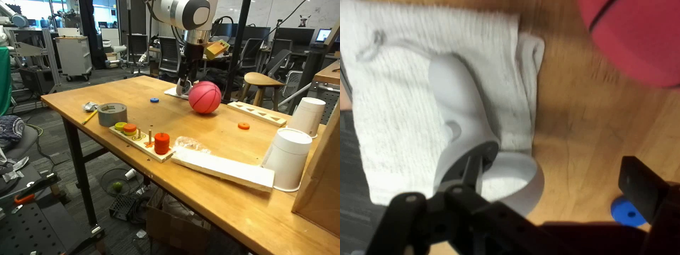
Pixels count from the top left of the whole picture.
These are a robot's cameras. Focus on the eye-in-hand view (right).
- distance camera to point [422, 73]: 22.3cm.
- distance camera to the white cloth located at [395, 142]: 26.7cm.
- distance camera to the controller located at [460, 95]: 20.4cm.
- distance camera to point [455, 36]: 19.9cm.
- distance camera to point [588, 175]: 26.2cm.
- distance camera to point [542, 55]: 20.6cm.
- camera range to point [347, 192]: 166.9cm.
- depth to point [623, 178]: 15.8cm.
